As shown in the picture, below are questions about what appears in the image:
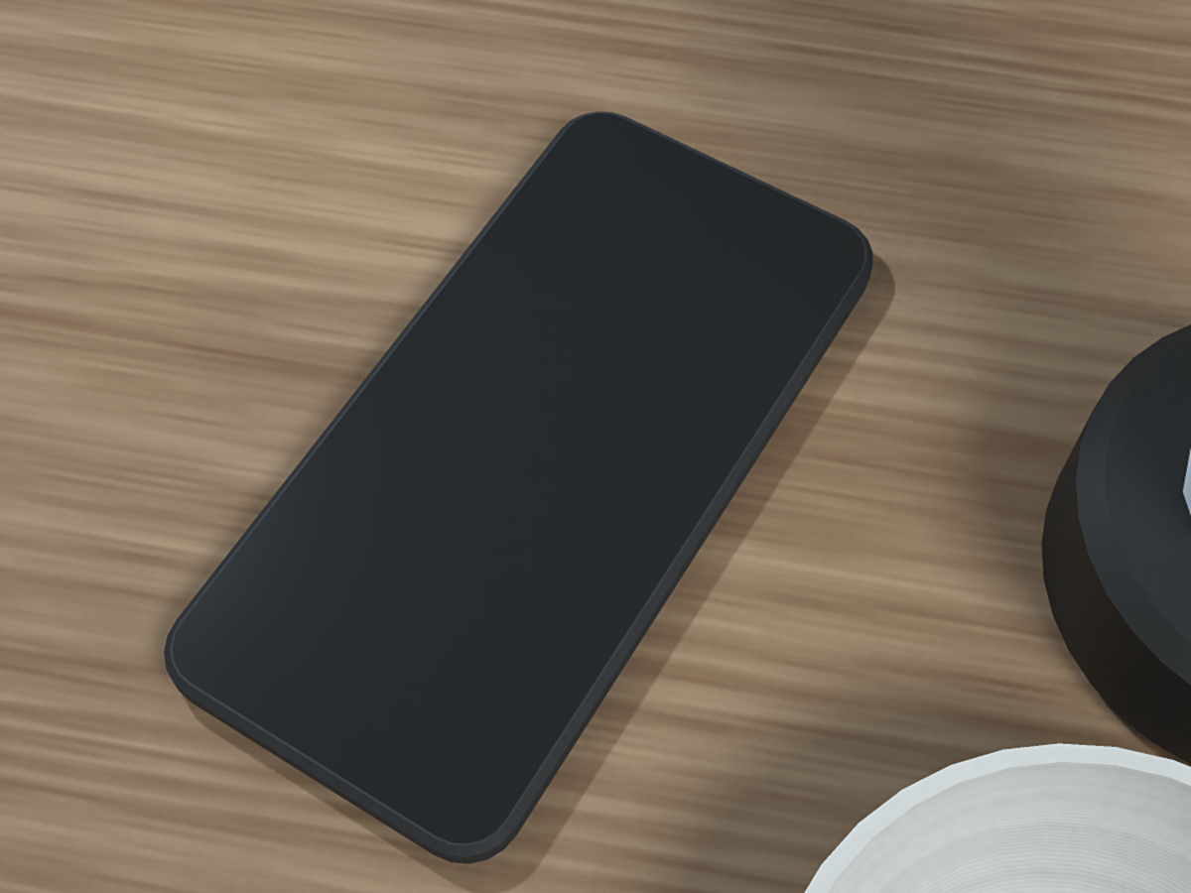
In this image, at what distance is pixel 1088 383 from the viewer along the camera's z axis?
1.106 ft

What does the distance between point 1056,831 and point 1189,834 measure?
0.069 ft

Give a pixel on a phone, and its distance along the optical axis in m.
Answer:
(520, 484), 0.319 m

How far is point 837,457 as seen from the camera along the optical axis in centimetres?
33.0

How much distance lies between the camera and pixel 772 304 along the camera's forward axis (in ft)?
1.11

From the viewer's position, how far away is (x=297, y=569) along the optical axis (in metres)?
0.31

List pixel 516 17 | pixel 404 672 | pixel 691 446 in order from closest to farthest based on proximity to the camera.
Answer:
pixel 404 672 < pixel 691 446 < pixel 516 17

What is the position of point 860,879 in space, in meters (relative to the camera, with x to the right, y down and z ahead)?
(0.043, 0.070, 0.266)

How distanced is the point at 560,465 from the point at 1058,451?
100 mm

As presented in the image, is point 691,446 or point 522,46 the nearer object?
point 691,446

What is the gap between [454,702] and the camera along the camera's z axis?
0.30 metres

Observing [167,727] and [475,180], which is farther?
[475,180]

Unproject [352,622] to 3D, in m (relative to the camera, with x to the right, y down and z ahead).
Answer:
(-0.045, 0.033, 0.306)

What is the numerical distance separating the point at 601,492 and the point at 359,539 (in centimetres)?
4.7

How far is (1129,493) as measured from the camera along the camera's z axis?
11.27 inches

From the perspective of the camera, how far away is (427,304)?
13.35 inches

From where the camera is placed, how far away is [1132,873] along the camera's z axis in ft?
0.91

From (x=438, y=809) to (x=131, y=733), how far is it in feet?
0.20
